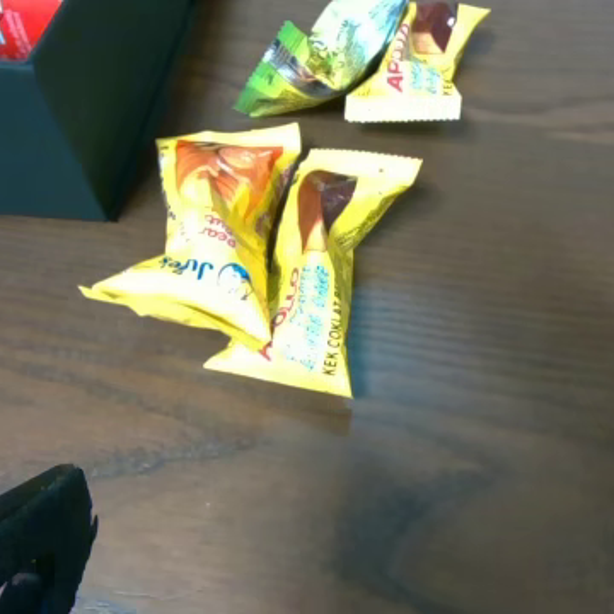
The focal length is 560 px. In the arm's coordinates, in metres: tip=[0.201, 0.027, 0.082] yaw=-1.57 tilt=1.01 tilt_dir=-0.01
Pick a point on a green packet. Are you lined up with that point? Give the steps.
Green packet: at (314, 65)
Where the gripper would land, going straight down: (342, 580)
Gap right in the picture ≈ -0.016 m
Gap up in the picture ≈ 0.212 m
Picture right, in the arm's axes = (cos(yaw), sin(yaw)) = (cos(-1.57), sin(-1.57)) = (0.001, -1.000)
Picture up, in the arm's axes = (-sin(yaw), cos(yaw)) = (1.000, 0.001)
Move = gap right × picture right + gap up × picture up = -0.016 × (0.001, -1.000) + 0.212 × (1.000, 0.001) = (0.212, 0.016) m
Target = tip + move = (0.201, 0.027) + (0.212, 0.016) = (0.413, 0.043) m
Length of the move = √(0.212² + 0.016²) = 0.213 m
Lined up (within 0.02 m)? 0.213 ≥ 0.02, so no
